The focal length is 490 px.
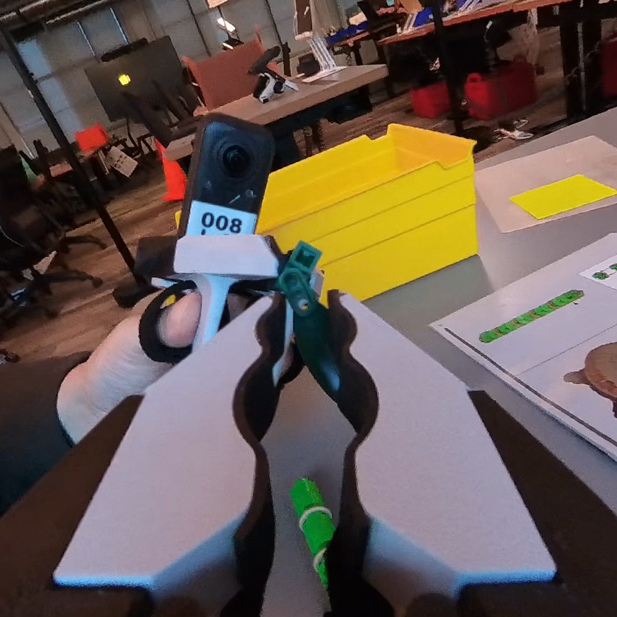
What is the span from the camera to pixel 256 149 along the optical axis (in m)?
0.291

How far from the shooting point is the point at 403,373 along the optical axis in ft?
0.324

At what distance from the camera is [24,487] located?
1.097ft

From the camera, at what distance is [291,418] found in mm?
348

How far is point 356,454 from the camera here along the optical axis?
0.080 metres

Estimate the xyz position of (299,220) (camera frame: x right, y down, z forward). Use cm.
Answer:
(-0.7, -6.9, 40.7)

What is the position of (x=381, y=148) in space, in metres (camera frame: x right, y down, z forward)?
(0.087, -0.186, 0.597)

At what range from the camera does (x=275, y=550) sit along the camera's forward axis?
254 millimetres

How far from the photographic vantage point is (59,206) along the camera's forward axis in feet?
14.404

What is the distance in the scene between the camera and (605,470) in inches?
9.10

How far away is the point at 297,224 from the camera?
40.9 cm

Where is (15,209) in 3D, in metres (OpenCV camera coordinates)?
(-1.931, -0.636, 3.328)
